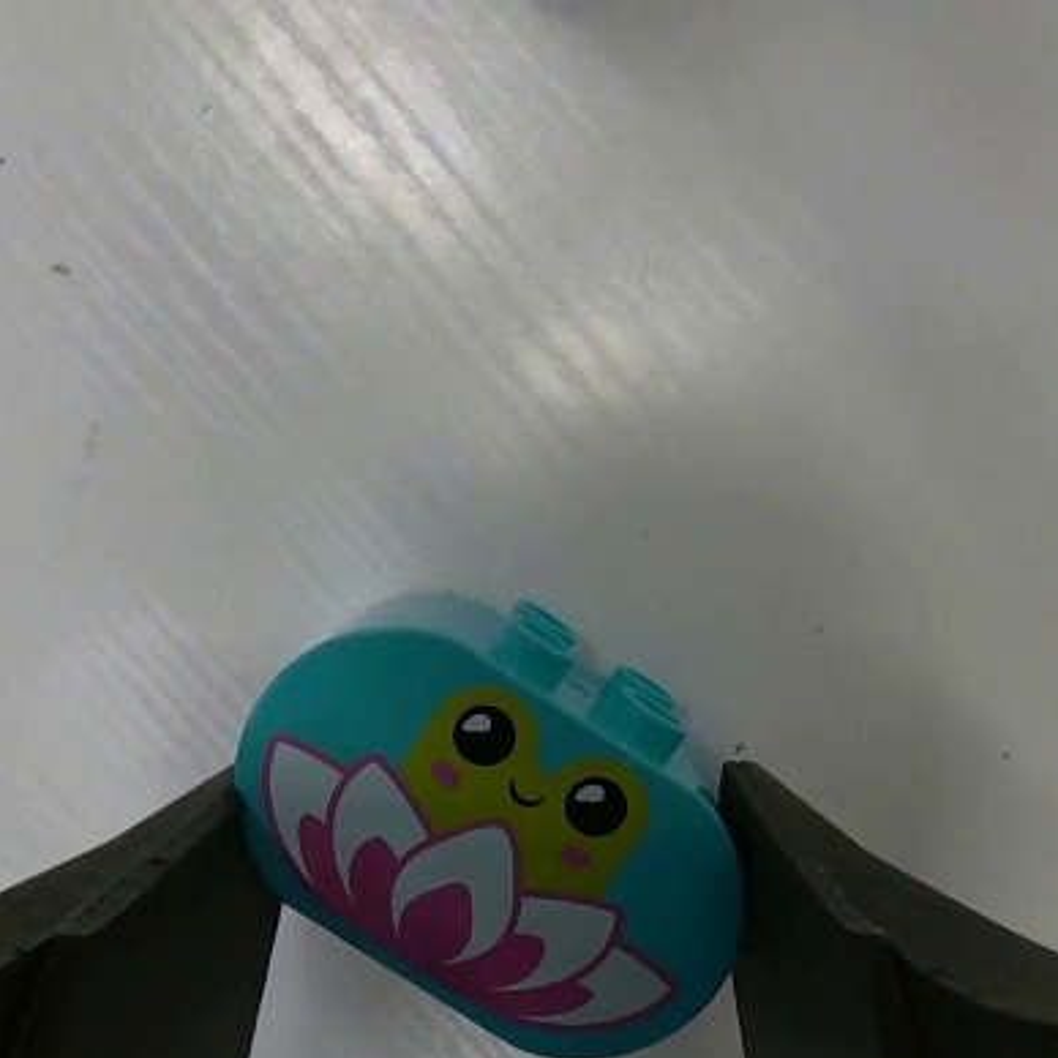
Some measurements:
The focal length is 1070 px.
The distance between the camera and the small teal lego comes out to five inches.
